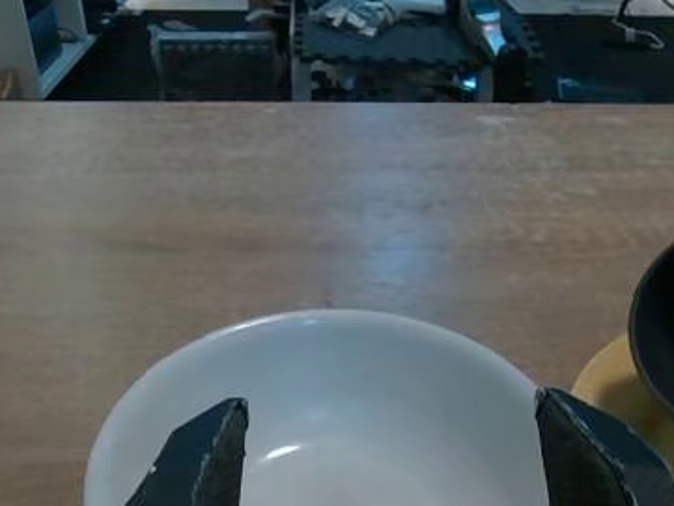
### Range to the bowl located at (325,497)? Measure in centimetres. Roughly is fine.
Roughly 25 centimetres

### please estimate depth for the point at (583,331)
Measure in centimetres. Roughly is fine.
Roughly 35 centimetres

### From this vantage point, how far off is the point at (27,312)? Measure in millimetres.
Roughly 351 millimetres

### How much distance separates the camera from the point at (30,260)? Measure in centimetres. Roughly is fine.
Roughly 39 centimetres

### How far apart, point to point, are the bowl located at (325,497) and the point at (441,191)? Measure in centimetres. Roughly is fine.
Roughly 26 centimetres

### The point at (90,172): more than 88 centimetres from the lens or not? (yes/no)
No

